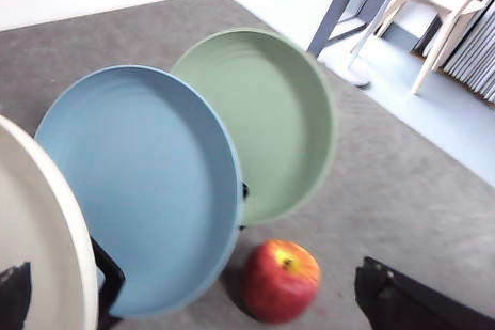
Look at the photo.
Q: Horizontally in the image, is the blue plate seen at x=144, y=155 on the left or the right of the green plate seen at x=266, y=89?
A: Left.
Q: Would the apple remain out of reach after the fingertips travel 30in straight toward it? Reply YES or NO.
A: NO.
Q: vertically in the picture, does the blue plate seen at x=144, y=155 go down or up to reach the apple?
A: Down.
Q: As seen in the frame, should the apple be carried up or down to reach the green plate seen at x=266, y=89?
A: Up.
